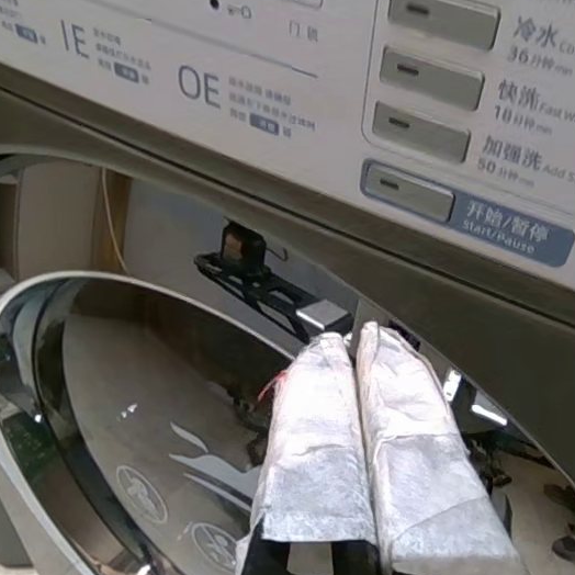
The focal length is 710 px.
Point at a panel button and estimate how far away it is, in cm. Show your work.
Location: (450, 83)
Endpoints: (382, 65), (480, 93)
Size in pixels = sqrt((480 - 382)^2 + (93 - 65)^2) = 102 px
Physical size ≈ 2.8 cm
Depth = focal length * physical size / size in pixels = 710 * 2.8 / 102 = 19.5 cm
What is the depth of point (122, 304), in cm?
39.3
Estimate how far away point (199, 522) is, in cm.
49.5
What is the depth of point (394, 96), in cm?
19.7
